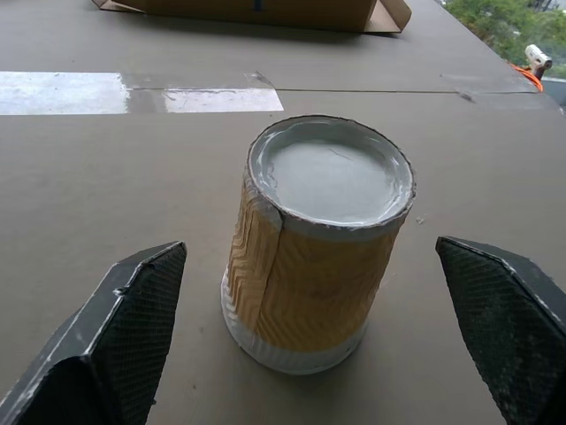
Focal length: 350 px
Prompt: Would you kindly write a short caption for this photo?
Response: Upside-down ridged cup between two gripper fingers

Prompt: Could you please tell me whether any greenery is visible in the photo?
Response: Yes, in the top right corner.

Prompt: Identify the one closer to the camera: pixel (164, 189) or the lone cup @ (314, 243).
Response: lone cup @ (314, 243)

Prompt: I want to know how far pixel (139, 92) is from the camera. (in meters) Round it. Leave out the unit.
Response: 0.27

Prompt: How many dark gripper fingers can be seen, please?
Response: Two

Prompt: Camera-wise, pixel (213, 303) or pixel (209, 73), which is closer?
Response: pixel (213, 303)

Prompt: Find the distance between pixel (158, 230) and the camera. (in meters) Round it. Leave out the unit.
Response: 0.18

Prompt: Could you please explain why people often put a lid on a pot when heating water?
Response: A lid keeps the heat in, so the water boils sooner and uses less energy.

